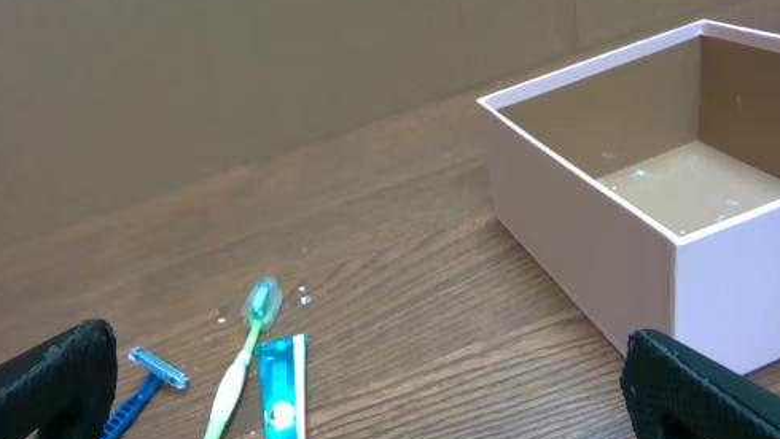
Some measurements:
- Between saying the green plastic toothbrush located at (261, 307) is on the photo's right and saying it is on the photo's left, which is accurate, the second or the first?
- The second.
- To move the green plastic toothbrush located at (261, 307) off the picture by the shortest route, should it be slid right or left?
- Left.
